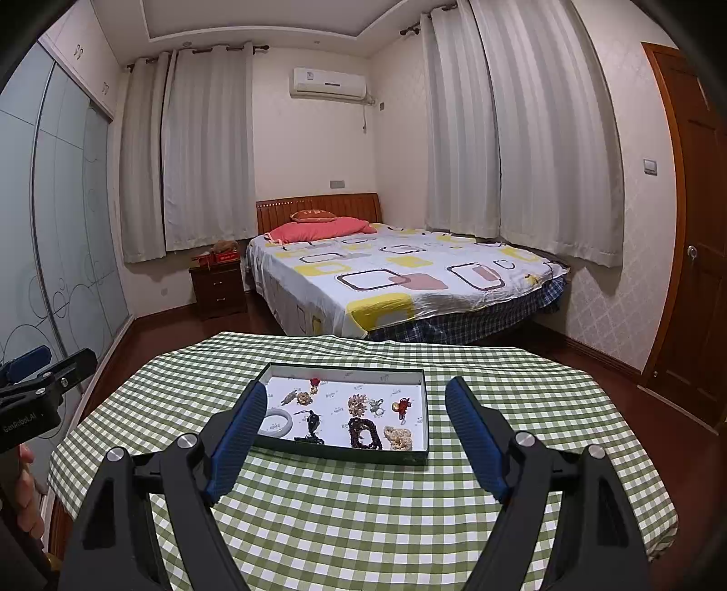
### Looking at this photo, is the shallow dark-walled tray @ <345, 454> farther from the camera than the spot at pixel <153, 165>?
No

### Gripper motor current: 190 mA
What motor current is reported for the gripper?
The reported gripper motor current is 190 mA.

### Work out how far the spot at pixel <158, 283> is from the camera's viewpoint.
Approximately 2.188 meters.

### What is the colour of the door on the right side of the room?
Reddish brown

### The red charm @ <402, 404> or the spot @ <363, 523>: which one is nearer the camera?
Should be the spot @ <363, 523>.

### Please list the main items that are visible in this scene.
Bed, pillows, curtains, air conditioner, nightstand, wardrobe, door, table, tray of jewellery, gripper

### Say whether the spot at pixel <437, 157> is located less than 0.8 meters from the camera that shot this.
No

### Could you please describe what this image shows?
The image shows a bedroom with a bed and long curtains, seen beyond a table with a checked cloth on which a shallow tray of jewellery and trinkets rests between the gripper's fingers.

